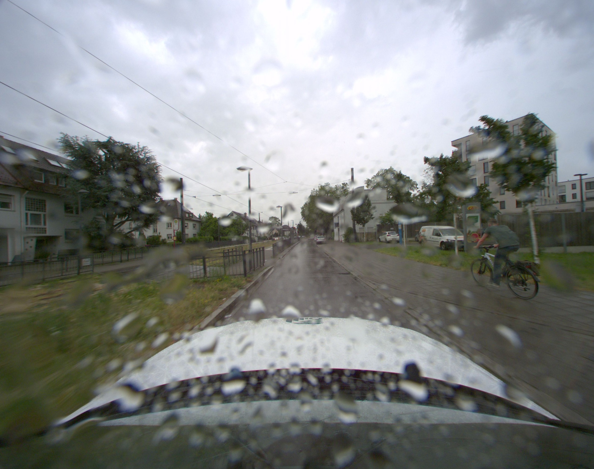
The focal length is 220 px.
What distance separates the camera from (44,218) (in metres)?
21.4

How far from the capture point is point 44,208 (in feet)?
69.8

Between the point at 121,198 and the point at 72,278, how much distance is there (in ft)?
50.2

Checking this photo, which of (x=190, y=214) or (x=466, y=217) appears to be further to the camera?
(x=190, y=214)

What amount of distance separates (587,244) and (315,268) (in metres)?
17.6

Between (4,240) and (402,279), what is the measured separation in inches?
1225

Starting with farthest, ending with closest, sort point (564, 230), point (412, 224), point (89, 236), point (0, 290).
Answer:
point (412, 224) → point (89, 236) → point (564, 230) → point (0, 290)

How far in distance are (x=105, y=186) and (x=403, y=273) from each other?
28438mm

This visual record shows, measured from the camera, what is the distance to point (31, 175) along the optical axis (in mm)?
20802

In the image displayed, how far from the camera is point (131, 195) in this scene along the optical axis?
79.2 feet

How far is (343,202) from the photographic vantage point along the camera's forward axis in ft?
125

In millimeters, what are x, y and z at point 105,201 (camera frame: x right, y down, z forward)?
(-19377, -3098, 21964)

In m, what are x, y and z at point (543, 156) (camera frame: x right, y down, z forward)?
(7.95, -2.48, 7.28)

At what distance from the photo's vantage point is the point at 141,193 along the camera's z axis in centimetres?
2773

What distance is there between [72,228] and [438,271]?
110 ft

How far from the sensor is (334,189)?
2429 inches

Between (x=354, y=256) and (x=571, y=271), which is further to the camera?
(x=354, y=256)

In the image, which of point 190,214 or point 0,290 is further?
point 190,214

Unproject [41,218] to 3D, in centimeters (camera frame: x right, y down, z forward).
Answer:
(-2469, -141, 2112)

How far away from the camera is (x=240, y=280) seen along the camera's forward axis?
22.2 feet

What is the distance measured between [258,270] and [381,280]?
15.8 ft

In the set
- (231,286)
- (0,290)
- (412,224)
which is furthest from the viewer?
(412,224)

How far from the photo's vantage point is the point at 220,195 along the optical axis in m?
34.7
